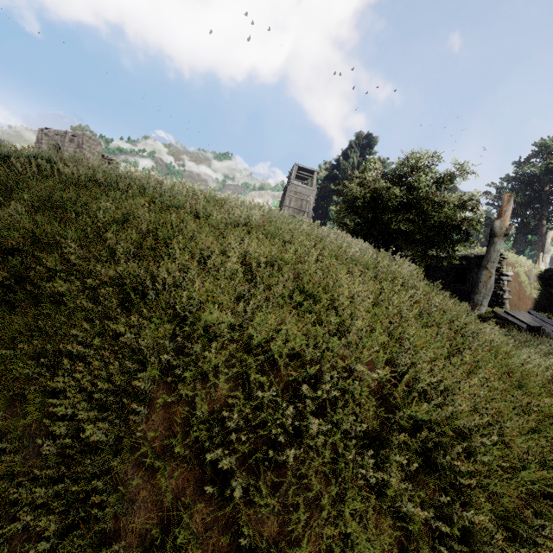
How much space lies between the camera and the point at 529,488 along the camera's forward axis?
1.38 m

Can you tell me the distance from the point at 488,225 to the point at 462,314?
31499 millimetres

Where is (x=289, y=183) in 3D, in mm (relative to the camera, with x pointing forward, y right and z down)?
(31688, 1535, -10645)

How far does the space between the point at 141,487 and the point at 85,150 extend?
108ft

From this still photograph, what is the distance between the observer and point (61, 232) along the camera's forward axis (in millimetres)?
2035

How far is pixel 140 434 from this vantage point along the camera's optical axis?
146 cm

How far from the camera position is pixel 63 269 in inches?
75.1

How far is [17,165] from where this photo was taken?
9.43ft

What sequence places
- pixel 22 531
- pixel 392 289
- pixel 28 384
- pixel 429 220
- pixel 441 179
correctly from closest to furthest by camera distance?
pixel 22 531 < pixel 28 384 < pixel 392 289 < pixel 429 220 < pixel 441 179

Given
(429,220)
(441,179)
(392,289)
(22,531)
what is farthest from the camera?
(441,179)

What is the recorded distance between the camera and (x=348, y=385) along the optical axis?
162 cm

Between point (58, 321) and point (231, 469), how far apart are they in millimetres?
1434

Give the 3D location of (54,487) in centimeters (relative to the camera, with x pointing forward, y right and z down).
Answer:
(124, -100, 95)

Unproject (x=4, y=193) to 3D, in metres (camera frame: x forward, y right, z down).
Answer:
(2.50, -2.46, -0.75)

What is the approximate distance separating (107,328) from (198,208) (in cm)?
157

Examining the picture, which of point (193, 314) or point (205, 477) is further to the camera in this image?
point (193, 314)

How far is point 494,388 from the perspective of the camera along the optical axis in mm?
1686

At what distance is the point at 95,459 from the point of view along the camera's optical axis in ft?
4.22

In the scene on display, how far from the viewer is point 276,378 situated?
64.1 inches

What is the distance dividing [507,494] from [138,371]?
2000mm

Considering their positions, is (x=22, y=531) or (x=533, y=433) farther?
(x=533, y=433)

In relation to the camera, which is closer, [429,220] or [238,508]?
[238,508]

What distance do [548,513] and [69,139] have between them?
3549 centimetres
